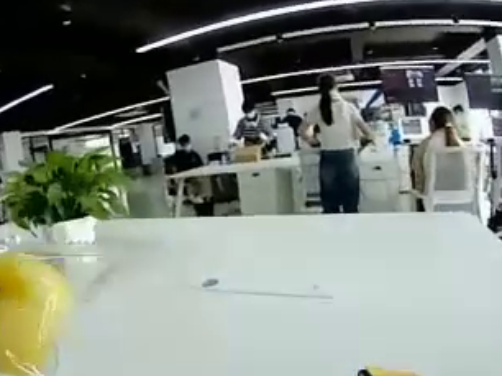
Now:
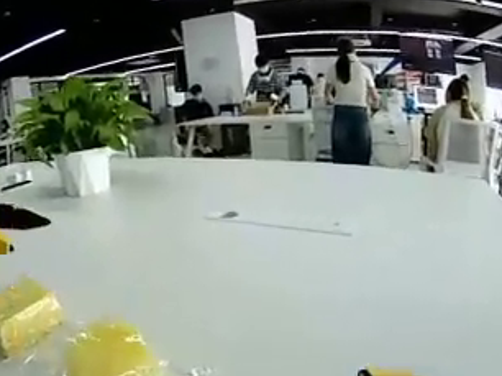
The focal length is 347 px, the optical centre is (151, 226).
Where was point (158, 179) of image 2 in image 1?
[146, 242]
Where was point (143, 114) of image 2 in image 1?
[125, 181]
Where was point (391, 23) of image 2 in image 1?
[372, 55]
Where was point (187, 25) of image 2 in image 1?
[172, 76]
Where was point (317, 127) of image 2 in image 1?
[305, 170]
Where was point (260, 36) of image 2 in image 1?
[244, 82]
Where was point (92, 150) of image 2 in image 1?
[76, 220]
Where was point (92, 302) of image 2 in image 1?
out of view
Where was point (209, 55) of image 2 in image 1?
[195, 104]
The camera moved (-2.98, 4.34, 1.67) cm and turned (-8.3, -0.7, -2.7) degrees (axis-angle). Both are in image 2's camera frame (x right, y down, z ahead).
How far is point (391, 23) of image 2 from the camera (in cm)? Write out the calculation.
In image 1: (372, 55)
Lens distortion: too large to triangulate
Estimated depth ≈ 399.0 cm
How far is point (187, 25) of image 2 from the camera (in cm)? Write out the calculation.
In image 1: (172, 76)
Lens distortion: too large to triangulate
Estimated depth ≈ 494.8 cm
